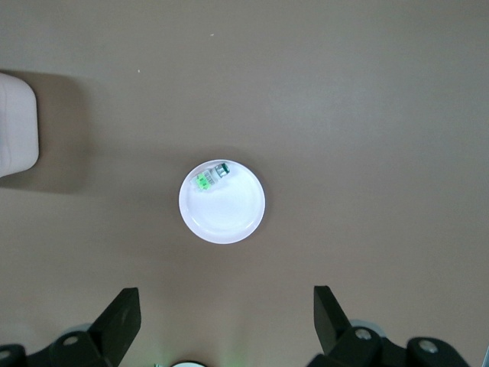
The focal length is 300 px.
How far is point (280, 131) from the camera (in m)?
0.612
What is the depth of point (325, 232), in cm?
64.7
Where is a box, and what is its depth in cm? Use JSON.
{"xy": [15, 122], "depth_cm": 56.3}
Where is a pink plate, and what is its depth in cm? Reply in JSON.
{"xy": [225, 218], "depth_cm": 65.2}
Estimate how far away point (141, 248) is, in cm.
68.1
